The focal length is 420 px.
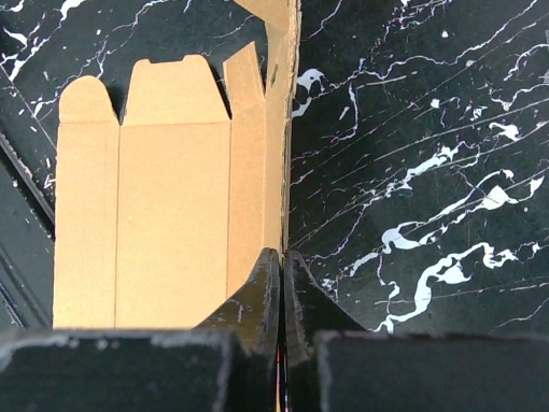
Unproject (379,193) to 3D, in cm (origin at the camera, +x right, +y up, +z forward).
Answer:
(7.6, 0.9, 30.5)

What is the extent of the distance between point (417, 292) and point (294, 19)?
234 millimetres

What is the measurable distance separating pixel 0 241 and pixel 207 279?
17.7 cm

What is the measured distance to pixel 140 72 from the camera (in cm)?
32.0

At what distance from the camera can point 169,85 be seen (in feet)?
1.03

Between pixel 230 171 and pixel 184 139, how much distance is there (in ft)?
0.14

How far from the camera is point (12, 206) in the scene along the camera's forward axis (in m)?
0.34

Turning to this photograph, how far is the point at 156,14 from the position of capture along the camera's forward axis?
0.32m

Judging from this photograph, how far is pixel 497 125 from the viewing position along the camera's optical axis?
291 millimetres

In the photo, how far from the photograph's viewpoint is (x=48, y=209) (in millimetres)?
344

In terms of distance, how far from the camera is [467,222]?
298mm

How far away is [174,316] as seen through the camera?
31.6cm

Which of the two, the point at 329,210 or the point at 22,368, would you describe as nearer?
the point at 22,368

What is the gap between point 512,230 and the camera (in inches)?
11.58

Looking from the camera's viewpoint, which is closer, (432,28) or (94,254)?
(432,28)

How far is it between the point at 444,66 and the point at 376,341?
0.30 metres

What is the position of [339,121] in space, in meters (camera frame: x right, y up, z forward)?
(0.047, 0.062, 0.306)

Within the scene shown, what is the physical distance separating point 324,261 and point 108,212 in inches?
6.63

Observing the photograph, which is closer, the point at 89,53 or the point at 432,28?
the point at 432,28

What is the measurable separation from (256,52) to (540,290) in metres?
0.27

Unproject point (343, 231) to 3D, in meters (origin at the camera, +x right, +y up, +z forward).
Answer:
(0.051, -0.019, 0.310)

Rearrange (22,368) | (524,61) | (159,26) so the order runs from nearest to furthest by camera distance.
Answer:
(22,368) < (524,61) < (159,26)

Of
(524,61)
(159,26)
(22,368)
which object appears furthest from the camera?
(159,26)
